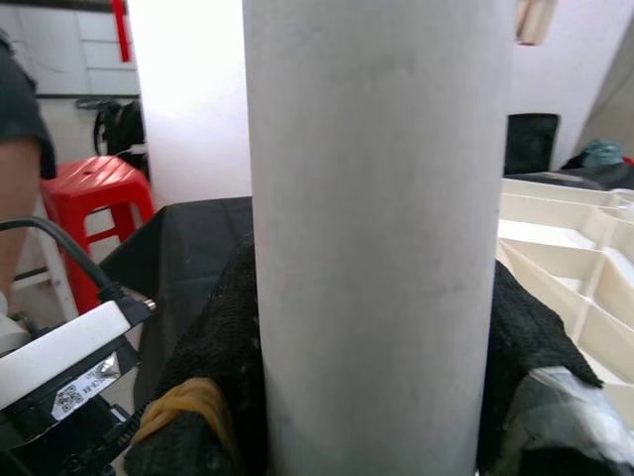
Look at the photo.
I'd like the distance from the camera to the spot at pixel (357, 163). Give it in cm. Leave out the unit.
5.2
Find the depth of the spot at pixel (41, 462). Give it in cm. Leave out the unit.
12.6
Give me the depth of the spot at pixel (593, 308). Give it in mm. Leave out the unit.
302
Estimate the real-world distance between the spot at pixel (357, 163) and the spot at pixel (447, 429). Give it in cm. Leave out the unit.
3.9
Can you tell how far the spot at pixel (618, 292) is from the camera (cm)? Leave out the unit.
34.3
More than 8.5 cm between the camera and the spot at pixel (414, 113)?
no
